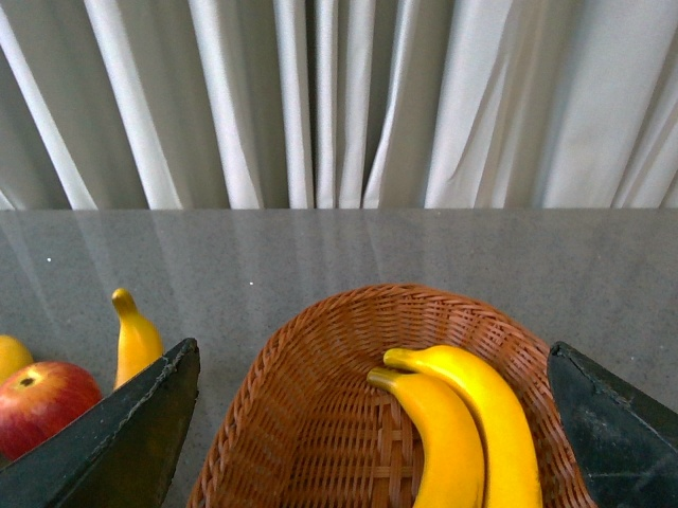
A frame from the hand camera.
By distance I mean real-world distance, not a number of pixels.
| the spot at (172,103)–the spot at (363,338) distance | 18.4 inches |
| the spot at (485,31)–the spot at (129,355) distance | 20.6 inches |
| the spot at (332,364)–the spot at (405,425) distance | 3.3 inches |
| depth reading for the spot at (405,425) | 13.0 inches |
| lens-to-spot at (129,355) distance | 13.5 inches |
